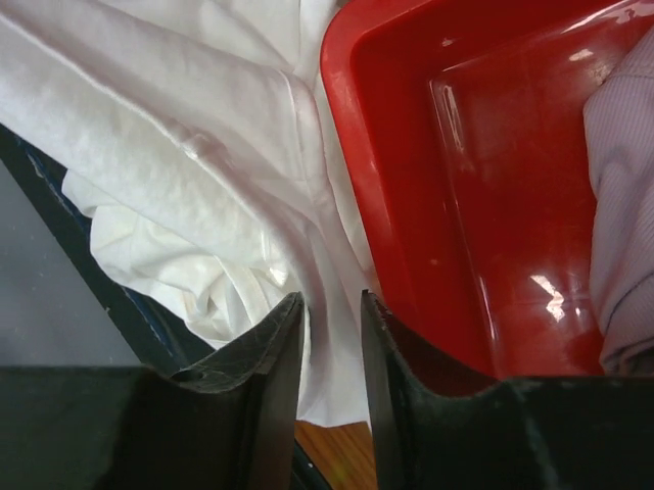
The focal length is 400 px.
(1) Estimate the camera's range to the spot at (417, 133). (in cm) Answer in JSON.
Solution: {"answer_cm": 19.1}
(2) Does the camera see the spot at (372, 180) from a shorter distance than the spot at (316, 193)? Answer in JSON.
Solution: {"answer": true}
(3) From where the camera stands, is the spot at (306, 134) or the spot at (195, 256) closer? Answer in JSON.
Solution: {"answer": "spot at (306, 134)"}
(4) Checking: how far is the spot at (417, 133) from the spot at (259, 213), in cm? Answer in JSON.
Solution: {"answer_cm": 8.6}
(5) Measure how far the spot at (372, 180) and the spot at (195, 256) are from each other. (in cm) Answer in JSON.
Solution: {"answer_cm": 16.7}
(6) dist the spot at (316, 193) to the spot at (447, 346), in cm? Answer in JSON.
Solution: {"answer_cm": 8.8}
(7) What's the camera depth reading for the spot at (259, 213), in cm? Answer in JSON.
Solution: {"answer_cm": 16.0}
